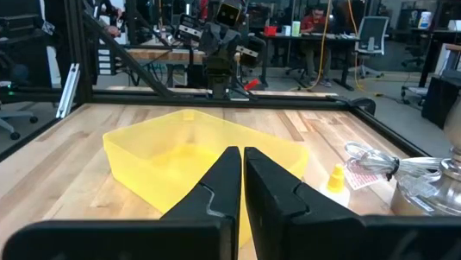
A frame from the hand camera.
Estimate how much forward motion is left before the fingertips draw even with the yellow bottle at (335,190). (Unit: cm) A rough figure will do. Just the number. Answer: 11
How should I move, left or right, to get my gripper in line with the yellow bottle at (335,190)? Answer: right
